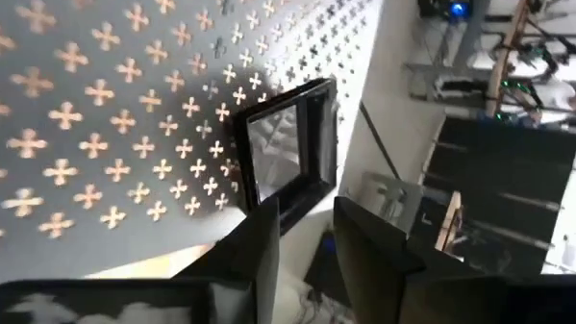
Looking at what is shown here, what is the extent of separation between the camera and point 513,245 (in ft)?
10.891

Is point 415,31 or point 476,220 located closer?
point 415,31

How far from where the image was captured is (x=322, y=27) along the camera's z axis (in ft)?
0.561

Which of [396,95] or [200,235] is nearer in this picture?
[200,235]

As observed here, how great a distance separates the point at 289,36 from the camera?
152 millimetres

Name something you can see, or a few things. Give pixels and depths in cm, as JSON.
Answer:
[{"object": "square plate", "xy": [289, 146], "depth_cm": 17.9}]

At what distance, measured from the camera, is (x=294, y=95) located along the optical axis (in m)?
0.161

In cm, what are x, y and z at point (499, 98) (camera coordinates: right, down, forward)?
(189.6, -56.9, 280.4)

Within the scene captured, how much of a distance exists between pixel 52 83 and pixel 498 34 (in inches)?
139.30

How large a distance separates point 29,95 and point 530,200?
14.010 ft

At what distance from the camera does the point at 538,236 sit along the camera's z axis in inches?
128.52

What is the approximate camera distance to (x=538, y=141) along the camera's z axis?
11.544ft

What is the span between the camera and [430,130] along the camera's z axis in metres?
4.060

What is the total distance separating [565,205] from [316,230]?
288.3cm

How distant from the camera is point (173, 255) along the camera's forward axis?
0.128 m

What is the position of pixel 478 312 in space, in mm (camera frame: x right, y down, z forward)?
(24, 19, 40)

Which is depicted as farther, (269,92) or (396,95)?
(396,95)

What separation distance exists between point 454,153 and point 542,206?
3.466 feet
